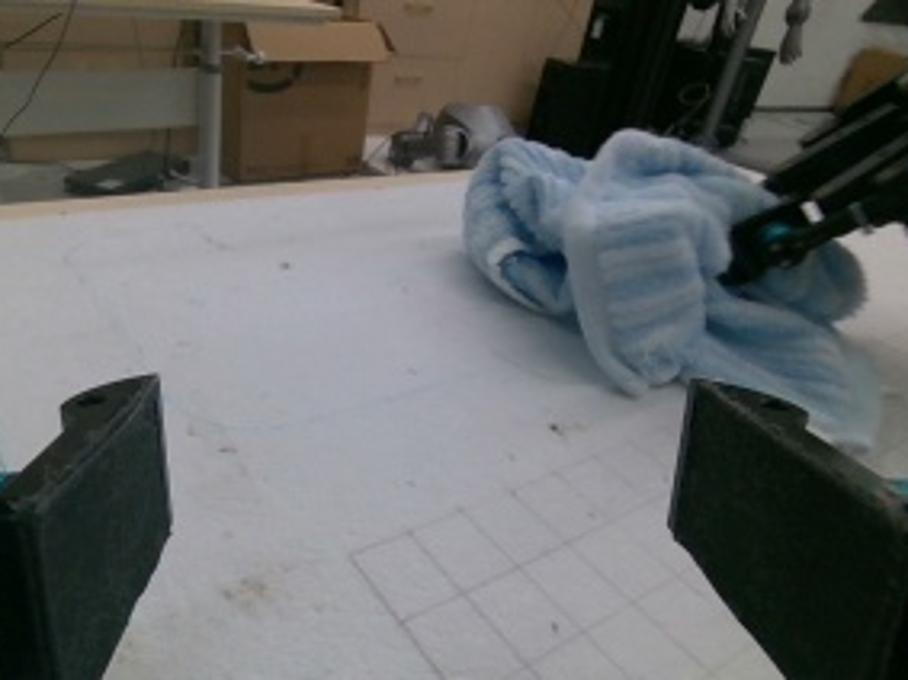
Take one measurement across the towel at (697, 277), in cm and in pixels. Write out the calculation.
Real size ≈ 17.7 cm
Opposite edges: (467, 217), (842, 316)
Size in the image = √((842 - 467)² + (316 - 217)²) = 388 px
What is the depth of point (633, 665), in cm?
16.7
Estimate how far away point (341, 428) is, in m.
0.23
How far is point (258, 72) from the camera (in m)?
2.21
